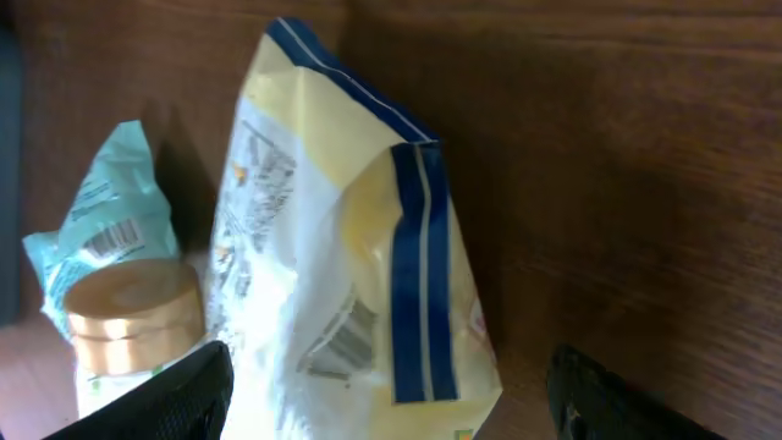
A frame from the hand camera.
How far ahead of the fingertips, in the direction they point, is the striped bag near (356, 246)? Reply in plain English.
Around 0.9 cm forward.

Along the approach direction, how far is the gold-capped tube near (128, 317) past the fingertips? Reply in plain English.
5.5 cm from the fingertips.

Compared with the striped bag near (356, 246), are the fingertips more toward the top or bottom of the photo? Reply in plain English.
The fingertips are closer to the bottom edge than the striped bag near (356, 246).

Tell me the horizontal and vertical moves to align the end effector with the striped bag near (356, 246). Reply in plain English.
Go 0.7 cm to the left and 2.7 cm up.

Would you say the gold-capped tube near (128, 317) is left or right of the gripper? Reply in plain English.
For the gold-capped tube near (128, 317), it's left.

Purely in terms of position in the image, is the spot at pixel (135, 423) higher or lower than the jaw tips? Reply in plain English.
The spot at pixel (135, 423) is lower in the image.

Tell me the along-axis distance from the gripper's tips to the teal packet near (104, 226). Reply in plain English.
Close to 10.2 cm.

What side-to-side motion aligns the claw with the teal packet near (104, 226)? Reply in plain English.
My estimate is 14.1 cm to the left.

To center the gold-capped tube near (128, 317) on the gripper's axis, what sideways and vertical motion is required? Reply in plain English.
The alignment correction needed for the gold-capped tube near (128, 317) in the tool frame is 10.4 cm to the left and 3.0 cm down.

